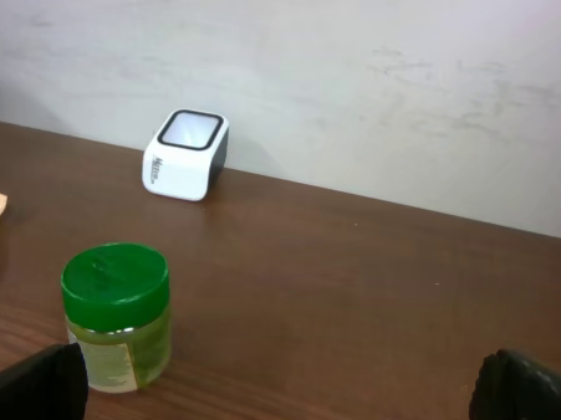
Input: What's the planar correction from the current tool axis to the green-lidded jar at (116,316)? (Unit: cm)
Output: 9.6 left, 8.0 down
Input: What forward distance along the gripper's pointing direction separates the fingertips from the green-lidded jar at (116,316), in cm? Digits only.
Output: 12.3
